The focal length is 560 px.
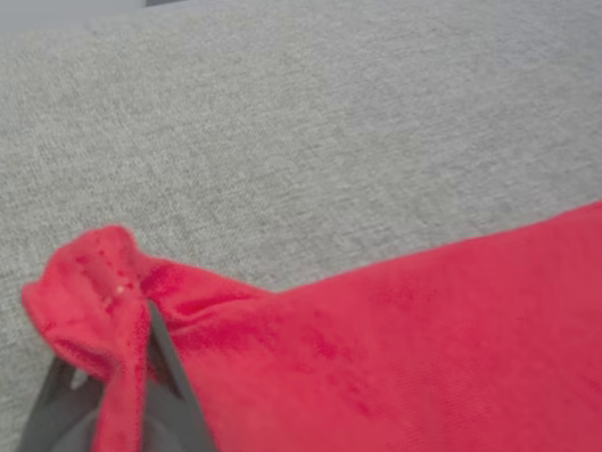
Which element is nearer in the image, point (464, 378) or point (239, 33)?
point (464, 378)

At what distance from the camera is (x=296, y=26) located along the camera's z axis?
0.749 ft

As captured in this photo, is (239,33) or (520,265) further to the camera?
(239,33)

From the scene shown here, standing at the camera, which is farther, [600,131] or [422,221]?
[600,131]

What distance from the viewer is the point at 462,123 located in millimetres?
195

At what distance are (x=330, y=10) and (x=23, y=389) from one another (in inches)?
7.68

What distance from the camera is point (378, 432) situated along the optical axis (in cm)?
11.1

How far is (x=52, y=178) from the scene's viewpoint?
145 mm

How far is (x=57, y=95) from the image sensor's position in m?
0.174

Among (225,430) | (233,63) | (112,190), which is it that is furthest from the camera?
(233,63)

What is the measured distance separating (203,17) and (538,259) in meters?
0.149

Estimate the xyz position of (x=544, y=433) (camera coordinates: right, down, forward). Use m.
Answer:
(0.046, 0.040, 0.120)

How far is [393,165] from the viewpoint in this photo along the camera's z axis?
17.4cm

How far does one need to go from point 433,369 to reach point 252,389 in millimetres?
39

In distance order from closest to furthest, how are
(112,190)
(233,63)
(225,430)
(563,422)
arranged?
(225,430)
(563,422)
(112,190)
(233,63)

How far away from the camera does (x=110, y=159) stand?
154 mm

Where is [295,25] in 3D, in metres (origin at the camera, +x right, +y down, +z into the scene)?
(-0.003, -0.077, 0.230)

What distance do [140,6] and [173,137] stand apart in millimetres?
397

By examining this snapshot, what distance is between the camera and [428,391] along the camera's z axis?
0.121 meters

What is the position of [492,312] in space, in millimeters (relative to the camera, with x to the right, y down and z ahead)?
(41, 20, 139)

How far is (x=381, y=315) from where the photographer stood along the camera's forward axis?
131mm

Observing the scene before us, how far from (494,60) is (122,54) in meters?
0.132

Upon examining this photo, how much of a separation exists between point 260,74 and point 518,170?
0.275 feet
